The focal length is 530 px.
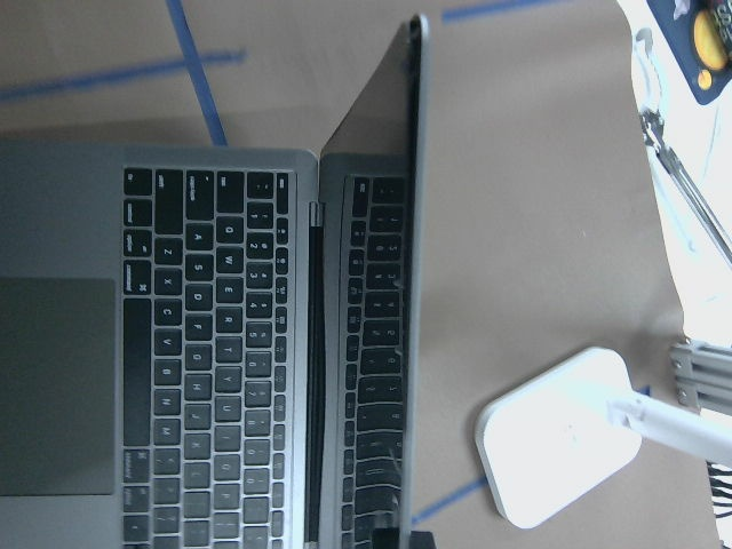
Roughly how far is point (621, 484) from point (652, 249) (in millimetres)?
241

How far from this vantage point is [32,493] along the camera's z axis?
0.302 metres

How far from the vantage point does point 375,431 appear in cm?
20.1

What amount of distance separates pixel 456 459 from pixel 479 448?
2.2cm

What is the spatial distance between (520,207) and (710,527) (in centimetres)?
44.7

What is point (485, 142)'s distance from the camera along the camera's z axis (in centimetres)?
46.0

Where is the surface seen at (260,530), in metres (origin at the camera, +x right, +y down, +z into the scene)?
(-0.065, 0.155, 0.325)

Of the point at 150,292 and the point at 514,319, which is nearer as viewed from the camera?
the point at 150,292

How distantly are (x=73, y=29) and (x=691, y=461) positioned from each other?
69.5 centimetres

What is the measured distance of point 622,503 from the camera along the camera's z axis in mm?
544

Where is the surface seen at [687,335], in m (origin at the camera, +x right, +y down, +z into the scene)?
(0.339, 0.061, 0.560)

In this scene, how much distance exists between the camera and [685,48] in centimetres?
68.7

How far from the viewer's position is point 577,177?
0.500m

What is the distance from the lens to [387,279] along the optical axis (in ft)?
0.651

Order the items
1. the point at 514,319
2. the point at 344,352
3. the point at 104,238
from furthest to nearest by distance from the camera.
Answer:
the point at 514,319
the point at 104,238
the point at 344,352

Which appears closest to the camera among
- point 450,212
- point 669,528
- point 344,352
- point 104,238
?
point 344,352

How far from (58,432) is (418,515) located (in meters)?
0.285

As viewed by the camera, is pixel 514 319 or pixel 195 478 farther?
pixel 514 319

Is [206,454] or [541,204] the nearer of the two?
[206,454]

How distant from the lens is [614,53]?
0.510 m

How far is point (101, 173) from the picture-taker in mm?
296

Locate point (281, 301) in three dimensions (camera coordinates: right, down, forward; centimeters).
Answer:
(-5.1, 1.4, 31.8)

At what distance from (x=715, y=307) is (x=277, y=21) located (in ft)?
2.265
